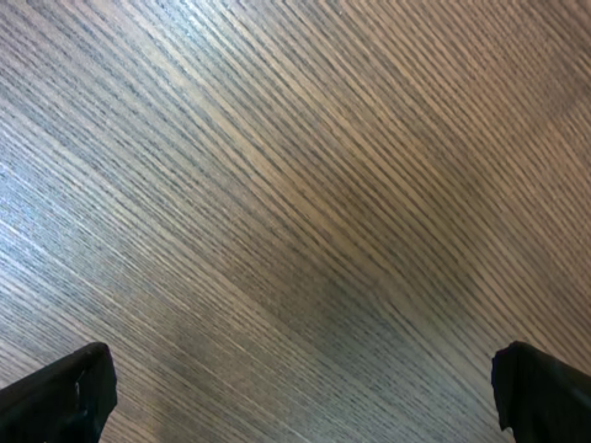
how far is the spot at pixel (213, 96) from the spot at pixel (80, 403) in real life
Answer in a sentence. The straight-line distance between the spot at pixel (80, 403) and the spot at pixel (213, 96) is 0.090 meters.
how far is the spot at pixel (330, 220) from the spot at pixel (416, 147) in real life
Answer in a sentence. The straight-line distance between the spot at pixel (416, 147) and the spot at pixel (330, 220) is 0.038 meters.
how far is the spot at pixel (257, 160) from the spot at pixel (41, 89) in real life
Answer in a sentence. The straight-line distance between the spot at pixel (41, 89) and the spot at pixel (257, 160) is 0.070 meters.
Need the farther of the spot at pixel (80, 403) and the spot at pixel (416, 147) from the camera. Answer in a sentence. Out of the spot at pixel (80, 403) and the spot at pixel (416, 147), the one further from the camera is the spot at pixel (416, 147).
